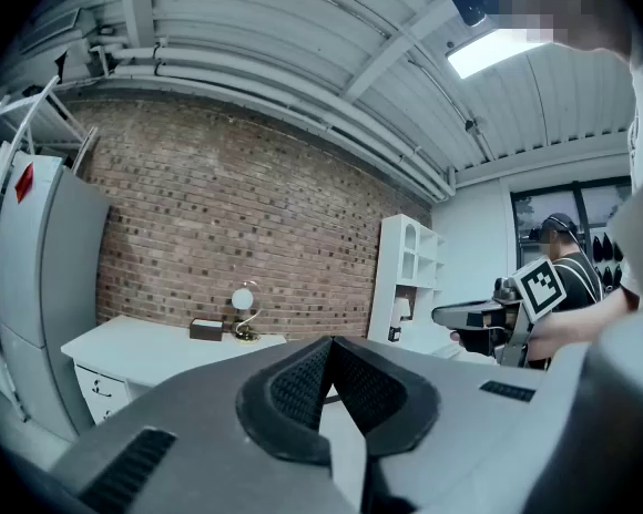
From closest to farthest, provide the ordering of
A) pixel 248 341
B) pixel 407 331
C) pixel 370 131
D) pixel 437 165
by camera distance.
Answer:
pixel 248 341 < pixel 370 131 < pixel 407 331 < pixel 437 165

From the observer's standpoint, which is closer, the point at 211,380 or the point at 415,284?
the point at 211,380

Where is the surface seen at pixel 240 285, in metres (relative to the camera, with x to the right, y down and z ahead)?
(-0.569, 0.198, 1.110)

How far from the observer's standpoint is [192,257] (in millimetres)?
972

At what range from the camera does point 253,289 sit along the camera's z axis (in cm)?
114.9

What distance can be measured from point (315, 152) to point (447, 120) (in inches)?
58.21

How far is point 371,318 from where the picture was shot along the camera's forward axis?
5.030 ft

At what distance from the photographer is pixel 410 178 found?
1.803 meters

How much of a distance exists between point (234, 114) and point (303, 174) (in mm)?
805

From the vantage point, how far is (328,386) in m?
0.099

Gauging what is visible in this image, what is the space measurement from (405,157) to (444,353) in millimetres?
2040

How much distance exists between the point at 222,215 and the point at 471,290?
2.604 meters

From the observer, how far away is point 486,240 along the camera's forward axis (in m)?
1.488

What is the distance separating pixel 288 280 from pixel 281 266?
0.413ft

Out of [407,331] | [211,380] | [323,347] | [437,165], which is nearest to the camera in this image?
[211,380]

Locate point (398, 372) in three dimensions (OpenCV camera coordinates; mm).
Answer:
(33, 51, 60)

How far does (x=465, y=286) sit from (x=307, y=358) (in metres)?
2.345

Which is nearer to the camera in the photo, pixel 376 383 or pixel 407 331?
pixel 376 383

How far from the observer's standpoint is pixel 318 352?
93 mm

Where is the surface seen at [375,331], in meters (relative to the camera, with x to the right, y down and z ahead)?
(0.500, 0.711, 1.460)

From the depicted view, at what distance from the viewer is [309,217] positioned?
136.4 centimetres

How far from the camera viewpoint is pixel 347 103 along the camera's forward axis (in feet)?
3.417

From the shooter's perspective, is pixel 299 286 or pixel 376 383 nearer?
pixel 376 383
